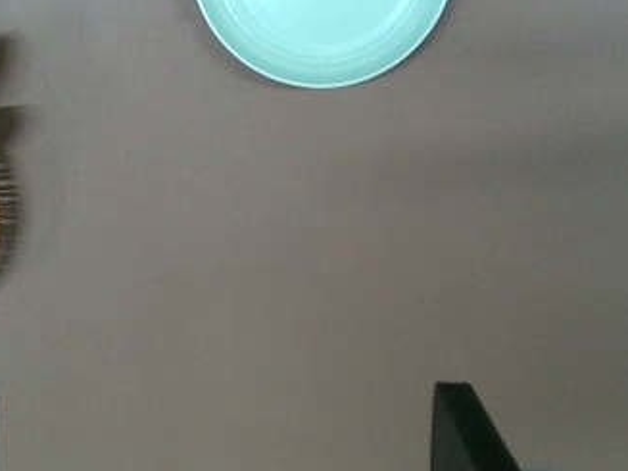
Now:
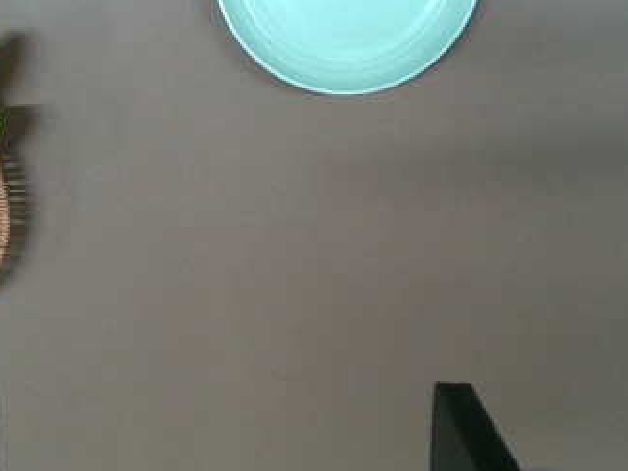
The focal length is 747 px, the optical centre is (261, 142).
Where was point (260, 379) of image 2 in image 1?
[249, 372]
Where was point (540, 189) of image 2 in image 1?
[520, 177]
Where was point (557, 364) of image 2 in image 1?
[543, 351]
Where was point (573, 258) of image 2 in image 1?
[554, 245]
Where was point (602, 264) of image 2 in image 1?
[583, 250]
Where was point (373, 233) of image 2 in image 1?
[356, 225]
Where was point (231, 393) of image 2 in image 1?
[221, 386]
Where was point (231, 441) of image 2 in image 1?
[222, 434]
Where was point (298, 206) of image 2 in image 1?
[282, 200]
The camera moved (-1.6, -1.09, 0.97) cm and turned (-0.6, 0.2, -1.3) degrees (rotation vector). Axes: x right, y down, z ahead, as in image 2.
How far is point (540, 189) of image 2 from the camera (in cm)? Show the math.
Same point in image 1: (520, 177)
Lens distortion: small
Corrected for the turn = (520, 177) rotated by (0.6, -0.2, 1.3) degrees = (516, 175)
Shift in x = 516 − 540 = -24 px
Pixels from centre = 516 − 261 = 255 px
Depth = (focal length × move right − pixels from centre × move ahead) ÷ shift = (747 × (-1.6) − 255 × 0.97) ÷ (-24) = (-1195.2 − 247.35) ÷ (-24) = -1442.55 ÷ (-24) = 60.1 cm
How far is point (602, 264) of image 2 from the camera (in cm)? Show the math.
Same point in image 1: (583, 250)
Lens distortion: small
Corrected for the turn = (583, 250) rotated by (0.6, -0.2, 1.3) degrees = (577, 249)
Shift in x = 577 − 602 = -25 px
Pixels from centre = 577 − 261 = 316 px
Depth = (focal length × move right − pixels from centre × move ahead) ÷ shift = (747 × (-1.6) − 316 × 0.97) ÷ (-25) = (-1195.2 − 306.52) ÷ (-25) = -1501.72 ÷ (-25) = 60.1 cm
